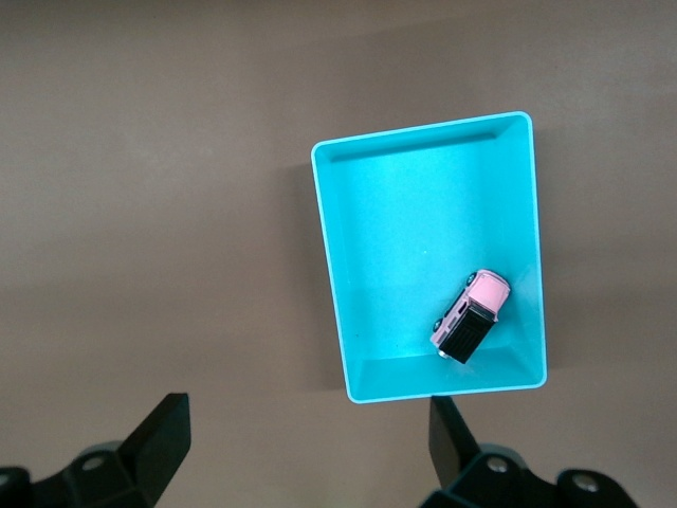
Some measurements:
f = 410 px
Q1. What is the longest measurement of the pink jeep toy seen at (469, 320), in millimeters?
A1. About 128 mm.

Q2. I need the width of the pink jeep toy seen at (469, 320). Measure in millimeters.
A2. About 56 mm.

Q3. Compute the norm of the vector from the pink jeep toy seen at (469, 320) to the cyan plastic bin seen at (426, 205). Measure in millimeters.
A3. About 166 mm.

Q4. Depth estimate for the cyan plastic bin seen at (426, 205), please. Measure in millimeters.
A4. About 568 mm.

